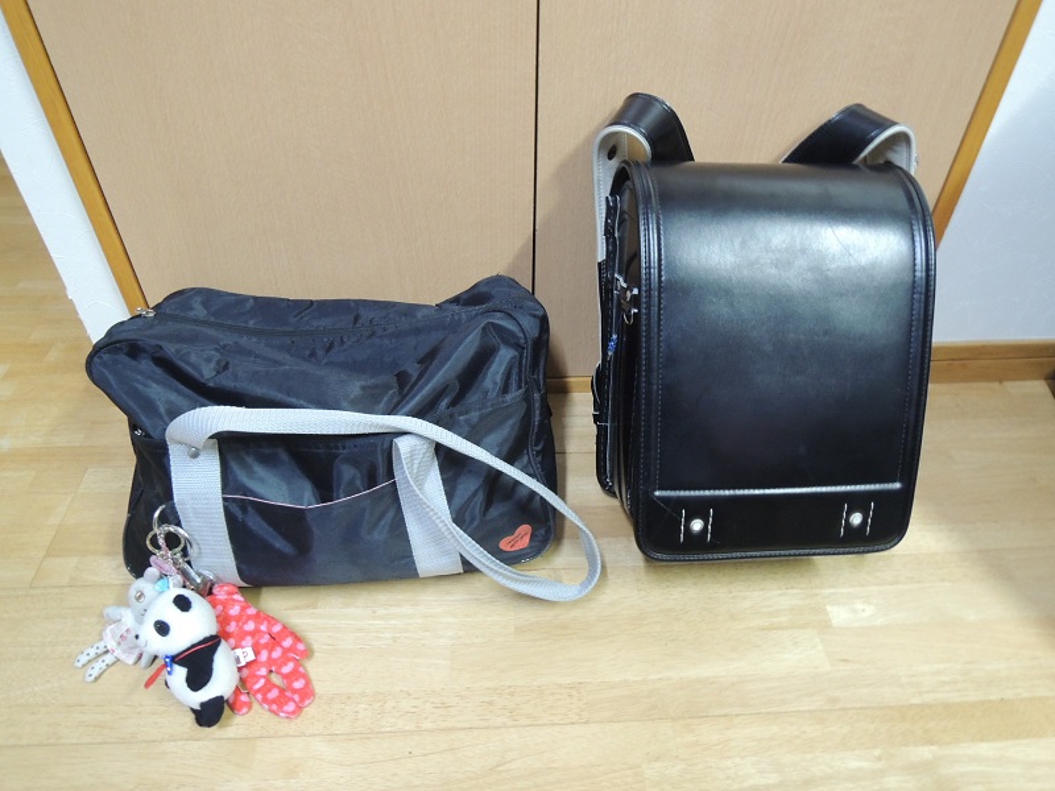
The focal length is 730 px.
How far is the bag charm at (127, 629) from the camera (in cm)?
64.0
